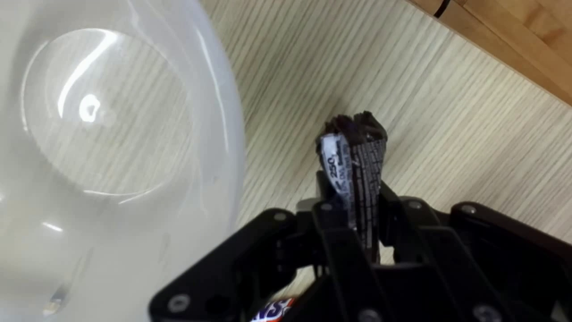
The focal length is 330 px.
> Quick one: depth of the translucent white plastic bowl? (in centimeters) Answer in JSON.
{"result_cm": 20.8}
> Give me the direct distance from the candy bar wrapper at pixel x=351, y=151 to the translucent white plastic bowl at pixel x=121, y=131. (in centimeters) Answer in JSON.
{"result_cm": 15.1}
